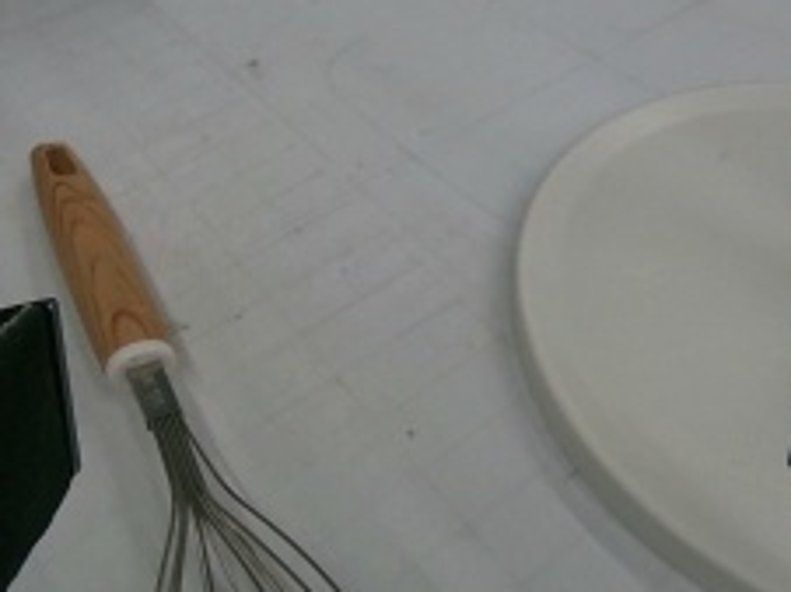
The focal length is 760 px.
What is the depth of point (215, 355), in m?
0.234
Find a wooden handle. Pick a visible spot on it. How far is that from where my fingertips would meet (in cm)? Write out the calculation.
Where the fingertips would meet: at (408, 352), depth ≈ 11.2 cm
Wooden handle: at (120, 313), depth ≈ 21.9 cm
Ahead = object depth - fingertip depth = 21.9 - 11.2 = 10.7 cm
Right of the fingertips ≈ -7.4 cm
Down from the fingertips ≈ -0.3 cm
Distance = sqrt(ahead^2 + right^2 + down^2) = sqrt(10.7^2 + (-7.4)^2 + (-0.3)^2) = 13.0 cm
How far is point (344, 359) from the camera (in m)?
0.229
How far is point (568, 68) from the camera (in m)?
0.317
